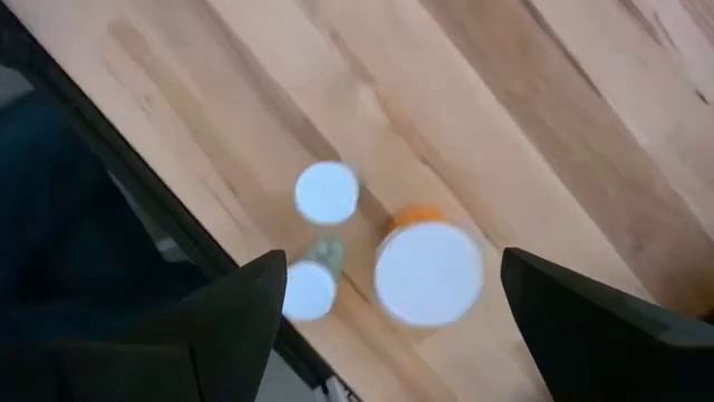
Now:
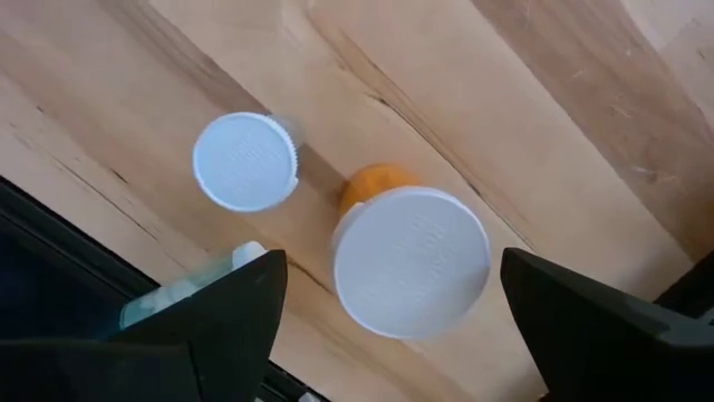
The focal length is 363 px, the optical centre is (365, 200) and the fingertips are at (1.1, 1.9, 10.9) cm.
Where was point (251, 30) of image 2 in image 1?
[340, 105]
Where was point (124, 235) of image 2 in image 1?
[226, 229]
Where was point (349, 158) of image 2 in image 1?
[395, 198]
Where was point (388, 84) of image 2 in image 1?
[430, 150]
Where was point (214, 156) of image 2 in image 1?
[309, 189]
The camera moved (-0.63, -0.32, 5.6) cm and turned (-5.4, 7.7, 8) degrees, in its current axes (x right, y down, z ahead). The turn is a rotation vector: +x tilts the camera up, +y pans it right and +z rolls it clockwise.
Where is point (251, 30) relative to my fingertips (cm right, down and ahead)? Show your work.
Match in image 1: (340, 105)
Lens distortion: small
Corrected for the turn = (340, 105) rotated by (5.4, -7.7, -8) degrees = (273, 73)
Disparity in y = 73 - 30 = 43 px
Pixels from centre = 73 - 200 = -127 px
Depth = (focal length * move down - pixels from centre * move ahead) / disparity = (363 * (-0.32) - (-127) * 5.6) / 43 = (-116.16 - (-711.2)) / 43 = 595.04 / 43 = 13.8 cm
Right of the camera = (x - centre x) * depth / focal length = (251 - 365) * 13.8 / 363 = -4.3 cm
Down from the camera = (y - centre y) * depth / focal length = (30 - 200) * 13.8 / 363 = -6.5 cm
From the fingertips = (right, down, depth) - fingertips = (-4.3, -6.5, 13.8) - (1.1, 1.9, 10.9) = (-5.4, -8.4, 2.9) cm
Is that point where the fingertips would close? no
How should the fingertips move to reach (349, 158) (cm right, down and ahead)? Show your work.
Match in image 1: (395, 198)
Lens distortion: small
Corrected for the turn = (395, 198) rotated by (5.4, -7.7, -8) degrees = (343, 163)
Disparity in x = 343 - 349 = -6 px, too small to triangulate
Depth ≈ 15.6 cm
Right of the camera = (x - centre x) * depth / focal length = (349 - 365) * 15.6 / 363 = -0.7 cm
Down from the camera = (y - centre y) * depth / focal length = (158 - 200) * 15.6 / 363 = -1.8 cm
From the fingertips = (right, down, depth) - fingertips = (-0.7, -1.8, 15.6) - (1.1, 1.9, 10.9) = (-1.8, -3.7, 4.7) cm
Is that point where the fingertips would close? no
